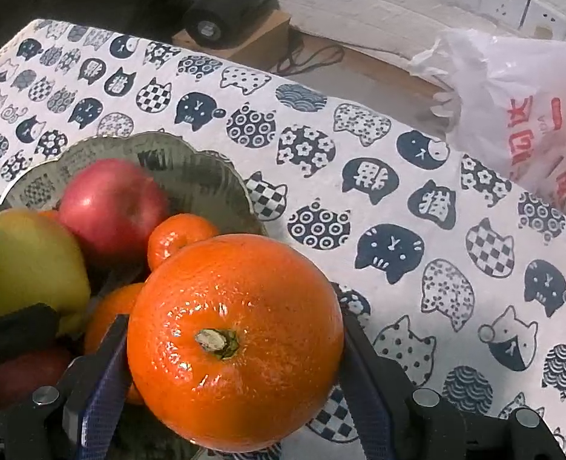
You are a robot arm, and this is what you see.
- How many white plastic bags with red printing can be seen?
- One
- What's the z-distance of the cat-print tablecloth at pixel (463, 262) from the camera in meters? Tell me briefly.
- Looks like 0.213 m.
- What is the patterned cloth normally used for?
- It is normally used to cover and protect a table.
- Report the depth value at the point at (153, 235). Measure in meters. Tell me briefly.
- Estimated at 0.201 m.
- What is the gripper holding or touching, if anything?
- The gripper is holding a large round orange fruit.
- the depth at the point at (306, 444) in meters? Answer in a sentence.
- It's roughly 0.168 m from the lens.
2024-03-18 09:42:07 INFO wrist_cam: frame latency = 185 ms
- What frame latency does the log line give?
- 185 ms
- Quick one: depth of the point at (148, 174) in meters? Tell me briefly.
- Looks like 0.229 m.
